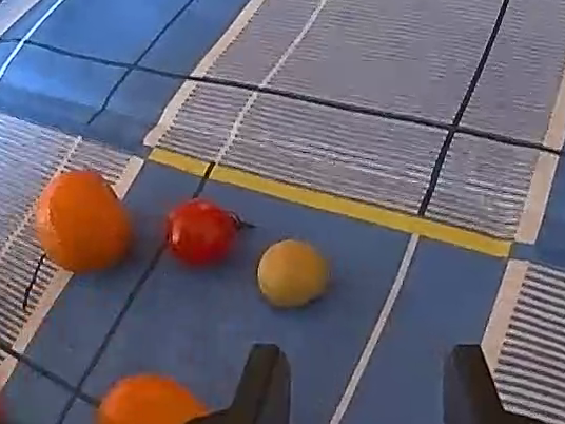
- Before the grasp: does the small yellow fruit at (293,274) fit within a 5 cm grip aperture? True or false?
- True
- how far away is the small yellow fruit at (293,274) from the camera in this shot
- 22.0 cm
